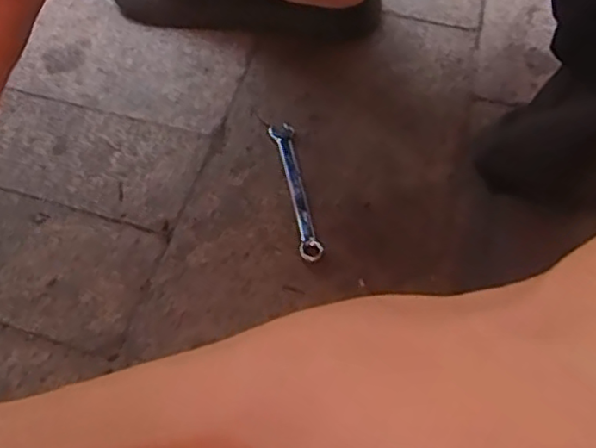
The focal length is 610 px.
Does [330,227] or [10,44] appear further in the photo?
[330,227]

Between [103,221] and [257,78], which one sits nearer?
[103,221]

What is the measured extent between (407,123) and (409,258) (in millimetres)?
138

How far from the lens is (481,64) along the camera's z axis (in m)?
0.59

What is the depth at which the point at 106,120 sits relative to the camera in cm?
51.1

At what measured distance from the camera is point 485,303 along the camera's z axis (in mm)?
163

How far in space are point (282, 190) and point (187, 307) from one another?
12.5 cm

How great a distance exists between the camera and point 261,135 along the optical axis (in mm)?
514

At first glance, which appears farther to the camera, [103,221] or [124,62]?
[124,62]

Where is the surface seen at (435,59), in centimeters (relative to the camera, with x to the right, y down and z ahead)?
(12.8, -15.5, 58.8)

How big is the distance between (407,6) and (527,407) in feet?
1.86

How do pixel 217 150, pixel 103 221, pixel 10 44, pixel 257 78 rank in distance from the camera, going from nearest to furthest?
1. pixel 10 44
2. pixel 103 221
3. pixel 217 150
4. pixel 257 78

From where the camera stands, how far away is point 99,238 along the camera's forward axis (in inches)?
17.59

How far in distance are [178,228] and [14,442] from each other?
29.2 cm

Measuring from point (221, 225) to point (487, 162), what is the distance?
0.19 m

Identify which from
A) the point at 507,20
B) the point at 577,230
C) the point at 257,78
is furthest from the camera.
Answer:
the point at 507,20

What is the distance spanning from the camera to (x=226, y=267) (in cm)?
44.6

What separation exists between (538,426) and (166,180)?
39.3 centimetres

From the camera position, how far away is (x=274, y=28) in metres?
0.60

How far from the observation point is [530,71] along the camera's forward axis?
0.58 metres

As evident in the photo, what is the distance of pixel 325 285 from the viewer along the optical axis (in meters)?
0.44

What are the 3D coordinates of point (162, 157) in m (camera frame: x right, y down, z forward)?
(-0.112, -0.055, 0.494)

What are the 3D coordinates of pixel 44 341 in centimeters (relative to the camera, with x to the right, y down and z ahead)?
(-17.1, 7.9, 40.0)
